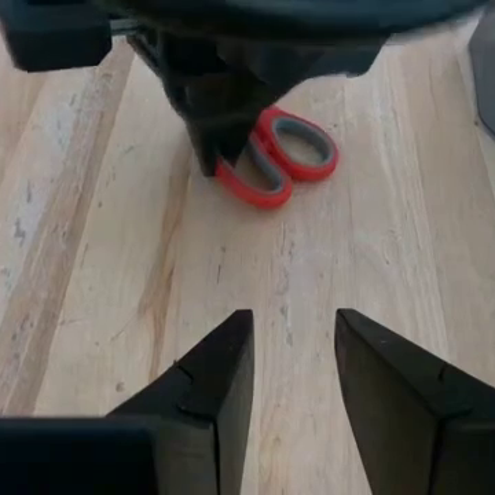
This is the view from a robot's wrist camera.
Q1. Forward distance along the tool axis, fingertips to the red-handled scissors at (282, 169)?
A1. roughly 16.0 centimeters

